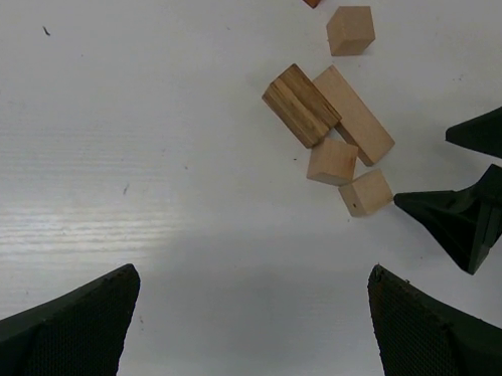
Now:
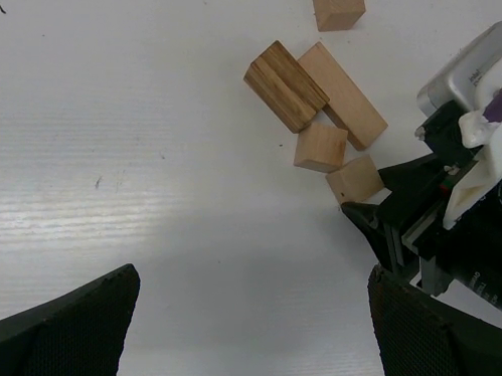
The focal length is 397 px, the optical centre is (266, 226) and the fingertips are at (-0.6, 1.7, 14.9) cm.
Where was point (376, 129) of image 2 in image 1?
[384, 146]
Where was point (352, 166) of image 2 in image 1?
[363, 180]
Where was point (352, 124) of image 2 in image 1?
[362, 141]
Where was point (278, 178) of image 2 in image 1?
[292, 190]
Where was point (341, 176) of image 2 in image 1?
[354, 188]
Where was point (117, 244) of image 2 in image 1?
[140, 247]
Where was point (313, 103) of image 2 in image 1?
[326, 120]
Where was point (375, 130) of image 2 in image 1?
[383, 147]
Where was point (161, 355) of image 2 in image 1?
[173, 361]
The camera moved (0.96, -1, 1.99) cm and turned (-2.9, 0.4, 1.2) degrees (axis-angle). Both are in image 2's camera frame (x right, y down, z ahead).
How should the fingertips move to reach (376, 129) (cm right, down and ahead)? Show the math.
Match in image 1: (384, 146)
Lens distortion: small
Without the rotation = (384, 146) rotated by (2.9, -0.4, -1.2) degrees = (380, 123)
Shift in y = 123 - 129 = -6 px, too small to triangulate
Depth ≈ 32.5 cm
Right of the camera = (x - centre x) · depth / focal length = (376 - 266) · 32.5 / 397 = 9.0 cm
Down from the camera = (y - centre y) · depth / focal length = (129 - 226) · 32.5 / 397 = -7.9 cm
Offset = (right, down, depth) - fingertips = (9.0, -7.9, 32.5) - (-0.6, 1.7, 14.9) = (9.6, -9.6, 17.6) cm
Between the fingers? no
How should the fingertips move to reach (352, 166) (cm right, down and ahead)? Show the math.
Match in image 1: (363, 180)
Lens distortion: small
Without the rotation = (363, 180) rotated by (2.9, -0.4, -1.2) degrees = (360, 158)
Shift in x = 360 - 352 = 8 px, too small to triangulate
Depth ≈ 30.4 cm
Right of the camera = (x - centre x) · depth / focal length = (352 - 266) · 30.4 / 397 = 6.6 cm
Down from the camera = (y - centre y) · depth / focal length = (166 - 226) · 30.4 / 397 = -4.6 cm
Offset = (right, down, depth) - fingertips = (6.6, -4.6, 30.4) - (-0.6, 1.7, 14.9) = (7.2, -6.3, 15.5) cm
Between the fingers? no
